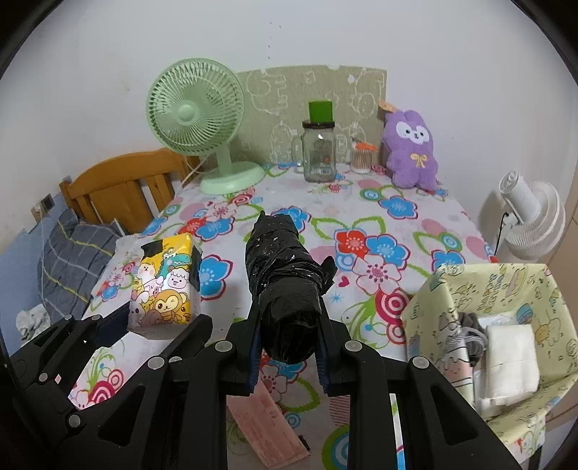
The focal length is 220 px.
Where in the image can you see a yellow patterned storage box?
(451, 289)

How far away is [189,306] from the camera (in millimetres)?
124

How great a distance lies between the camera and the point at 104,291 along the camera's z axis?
29.0 cm

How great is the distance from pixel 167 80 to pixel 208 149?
18.1 centimetres

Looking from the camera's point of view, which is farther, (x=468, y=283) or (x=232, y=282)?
(x=232, y=282)

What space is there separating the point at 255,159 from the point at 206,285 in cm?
45.5

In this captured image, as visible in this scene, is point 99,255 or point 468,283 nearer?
point 468,283

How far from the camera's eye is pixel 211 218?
422 millimetres

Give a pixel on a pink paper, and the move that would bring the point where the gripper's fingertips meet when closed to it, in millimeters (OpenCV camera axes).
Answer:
(267, 430), offset (-17, 117, 11)

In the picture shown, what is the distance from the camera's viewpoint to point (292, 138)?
0.567 m

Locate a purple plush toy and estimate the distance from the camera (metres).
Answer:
(410, 148), 0.418 metres

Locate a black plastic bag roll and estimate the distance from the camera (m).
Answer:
[285, 274], 0.117 m

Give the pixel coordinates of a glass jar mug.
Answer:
[317,151]

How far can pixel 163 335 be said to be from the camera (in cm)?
12.8

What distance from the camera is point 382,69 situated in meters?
0.392

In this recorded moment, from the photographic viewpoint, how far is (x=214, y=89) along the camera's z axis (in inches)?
12.24

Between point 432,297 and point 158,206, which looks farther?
point 158,206

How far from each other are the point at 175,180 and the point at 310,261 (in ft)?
2.389

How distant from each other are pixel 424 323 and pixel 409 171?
1.290ft

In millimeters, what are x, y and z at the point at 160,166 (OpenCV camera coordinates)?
(-421, -270, 622)

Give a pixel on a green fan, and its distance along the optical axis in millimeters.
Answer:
[196, 123], 349 millimeters

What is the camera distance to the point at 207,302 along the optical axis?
26.9 cm

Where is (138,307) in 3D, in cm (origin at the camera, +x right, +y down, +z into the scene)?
(-9.8, 4.0, 12.0)
